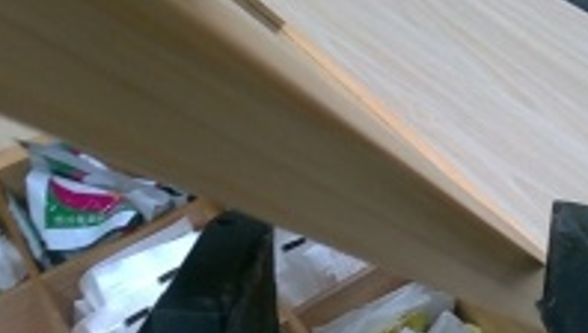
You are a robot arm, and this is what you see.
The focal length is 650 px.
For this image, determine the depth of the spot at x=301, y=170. 0.067 meters
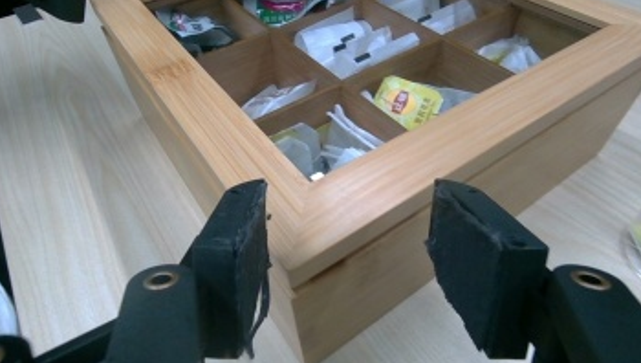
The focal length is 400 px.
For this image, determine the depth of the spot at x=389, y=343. 0.186 meters
